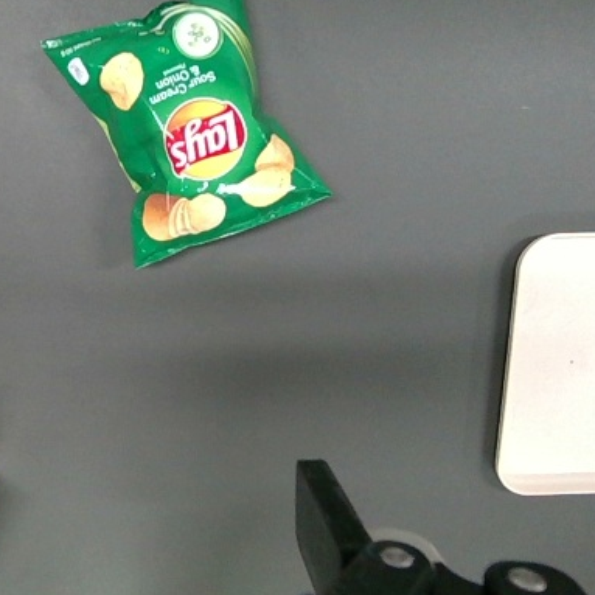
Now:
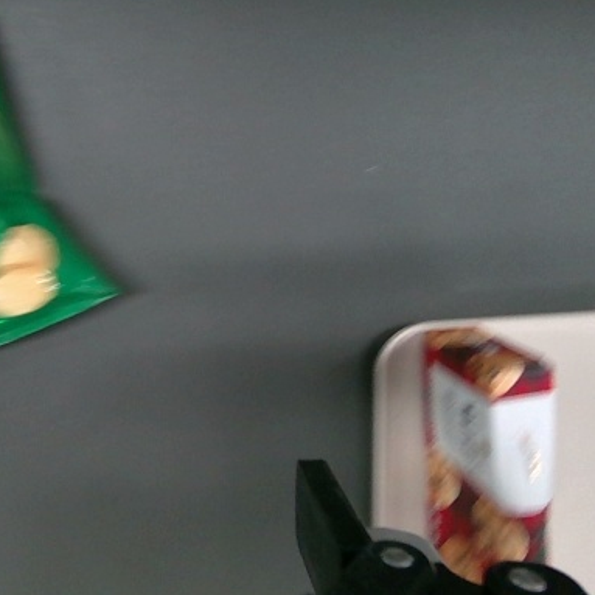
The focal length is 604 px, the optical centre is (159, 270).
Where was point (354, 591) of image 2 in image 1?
on the gripper
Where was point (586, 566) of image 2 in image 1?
out of view
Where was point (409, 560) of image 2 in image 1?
on the gripper
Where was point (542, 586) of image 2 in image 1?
on the gripper
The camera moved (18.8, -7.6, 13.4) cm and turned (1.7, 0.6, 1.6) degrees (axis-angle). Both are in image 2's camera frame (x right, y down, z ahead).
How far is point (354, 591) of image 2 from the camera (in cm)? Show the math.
Same point in image 1: it moves with the camera, so can't triangulate
Estimated depth ~ 9.4 cm
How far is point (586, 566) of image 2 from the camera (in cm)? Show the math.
Same point in image 1: out of view, so can't triangulate
Estimated depth ~ 46.1 cm
